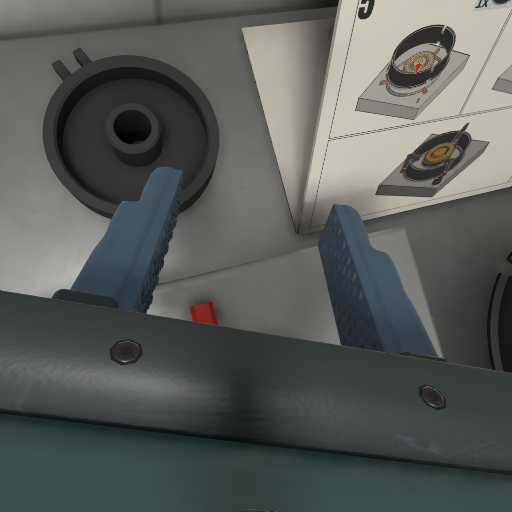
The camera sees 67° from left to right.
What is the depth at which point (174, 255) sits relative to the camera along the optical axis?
0.311 m

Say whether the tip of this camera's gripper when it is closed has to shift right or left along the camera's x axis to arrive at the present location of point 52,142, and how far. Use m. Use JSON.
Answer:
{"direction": "left", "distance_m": 0.133}

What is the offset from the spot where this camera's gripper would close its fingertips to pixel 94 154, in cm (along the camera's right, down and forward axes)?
(-11.3, -5.3, 12.3)

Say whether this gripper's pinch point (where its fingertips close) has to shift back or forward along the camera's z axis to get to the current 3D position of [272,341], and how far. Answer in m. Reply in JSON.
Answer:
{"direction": "back", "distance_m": 0.085}

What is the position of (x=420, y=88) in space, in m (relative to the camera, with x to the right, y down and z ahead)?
(0.103, -0.105, 0.243)

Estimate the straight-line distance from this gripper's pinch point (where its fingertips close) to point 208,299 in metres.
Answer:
0.100

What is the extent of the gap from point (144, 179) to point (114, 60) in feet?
0.274

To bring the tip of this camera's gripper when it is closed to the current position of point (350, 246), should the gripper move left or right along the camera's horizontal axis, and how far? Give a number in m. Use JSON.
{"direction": "right", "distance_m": 0.031}

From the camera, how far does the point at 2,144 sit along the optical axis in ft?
0.980

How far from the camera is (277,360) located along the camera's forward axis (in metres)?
0.064

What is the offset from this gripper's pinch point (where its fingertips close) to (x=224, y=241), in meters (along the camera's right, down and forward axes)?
(-0.025, 0.006, 0.168)

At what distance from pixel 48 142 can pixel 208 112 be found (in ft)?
0.355

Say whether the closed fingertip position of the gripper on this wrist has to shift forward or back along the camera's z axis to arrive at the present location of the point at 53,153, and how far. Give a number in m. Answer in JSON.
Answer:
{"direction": "forward", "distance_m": 0.103}

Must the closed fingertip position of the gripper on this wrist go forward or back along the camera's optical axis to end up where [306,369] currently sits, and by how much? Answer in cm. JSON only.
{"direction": "back", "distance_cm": 8.8}

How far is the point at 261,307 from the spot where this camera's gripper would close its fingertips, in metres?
0.104

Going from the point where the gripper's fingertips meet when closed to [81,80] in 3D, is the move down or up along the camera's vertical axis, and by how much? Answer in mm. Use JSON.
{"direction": "up", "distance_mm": 101}

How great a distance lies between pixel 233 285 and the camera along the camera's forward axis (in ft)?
0.790

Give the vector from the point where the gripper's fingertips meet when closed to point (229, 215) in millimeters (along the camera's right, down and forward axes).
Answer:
(-21, -16, 172)

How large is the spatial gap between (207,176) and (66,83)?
0.112 m

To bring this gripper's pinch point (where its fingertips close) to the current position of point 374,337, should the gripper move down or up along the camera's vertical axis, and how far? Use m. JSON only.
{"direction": "down", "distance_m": 0.038}
